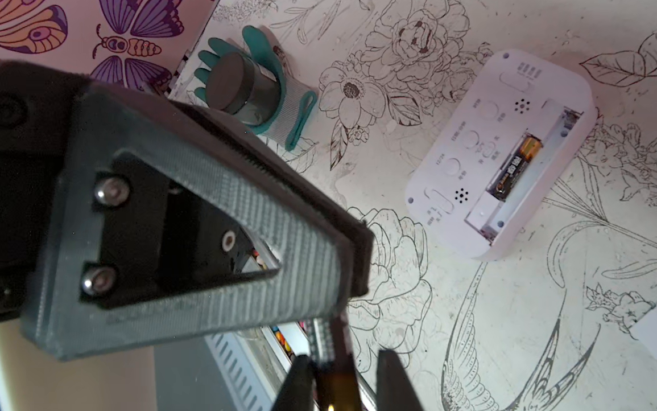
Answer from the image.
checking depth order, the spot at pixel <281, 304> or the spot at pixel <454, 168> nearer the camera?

spot at pixel <281, 304>

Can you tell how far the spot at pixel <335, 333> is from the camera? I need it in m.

0.091

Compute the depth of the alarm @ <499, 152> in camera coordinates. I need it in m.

0.257

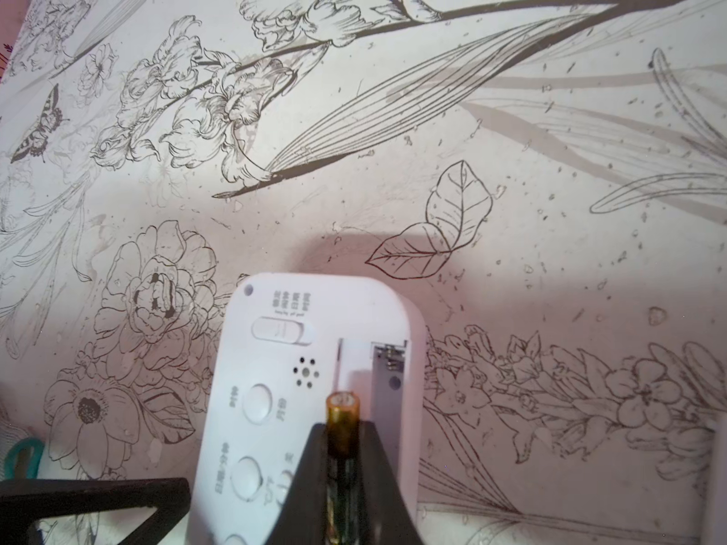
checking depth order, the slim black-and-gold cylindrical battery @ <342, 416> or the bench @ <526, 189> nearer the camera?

slim black-and-gold cylindrical battery

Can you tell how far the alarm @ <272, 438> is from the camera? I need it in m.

0.104

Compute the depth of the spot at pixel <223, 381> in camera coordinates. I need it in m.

0.114

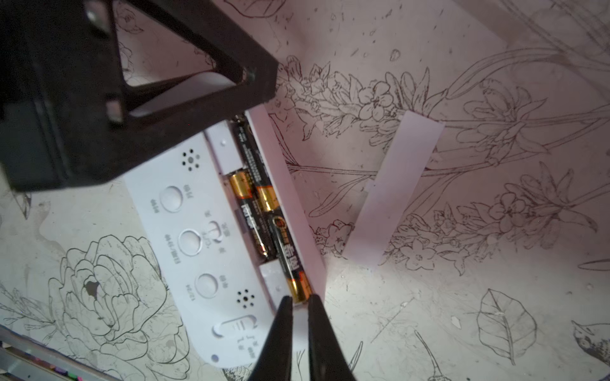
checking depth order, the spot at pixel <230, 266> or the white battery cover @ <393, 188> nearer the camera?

spot at pixel <230, 266>

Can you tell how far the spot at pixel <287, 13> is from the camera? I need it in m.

0.134

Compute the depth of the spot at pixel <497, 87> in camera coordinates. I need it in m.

0.123

